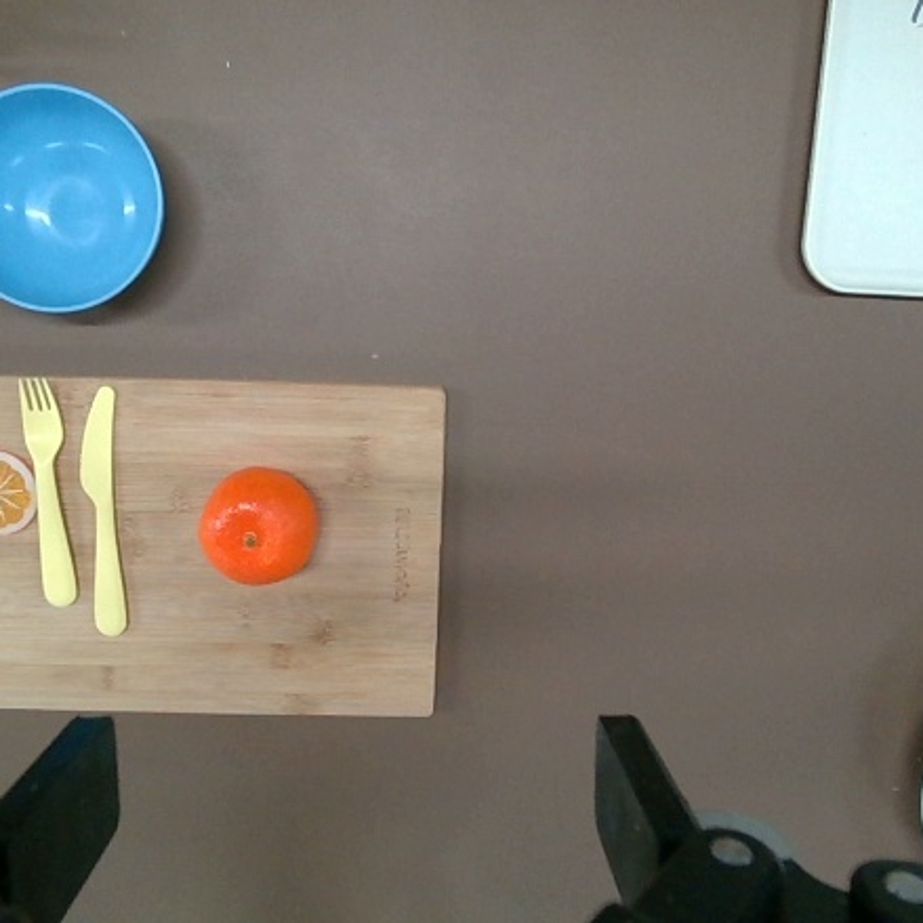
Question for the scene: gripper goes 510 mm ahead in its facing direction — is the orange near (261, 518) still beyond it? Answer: No.
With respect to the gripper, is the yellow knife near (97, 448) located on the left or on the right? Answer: left
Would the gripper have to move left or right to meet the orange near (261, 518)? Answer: left
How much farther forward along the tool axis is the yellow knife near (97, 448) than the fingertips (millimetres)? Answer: 387
